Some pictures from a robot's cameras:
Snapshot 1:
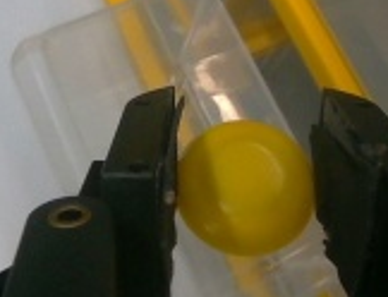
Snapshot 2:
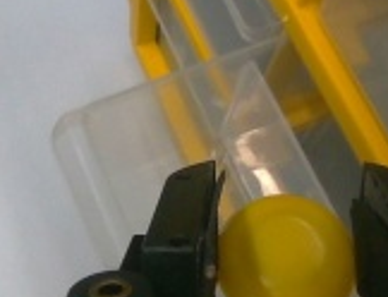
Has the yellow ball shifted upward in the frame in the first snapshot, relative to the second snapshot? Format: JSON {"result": "yes"}
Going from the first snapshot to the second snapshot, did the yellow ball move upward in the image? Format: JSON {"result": "no"}
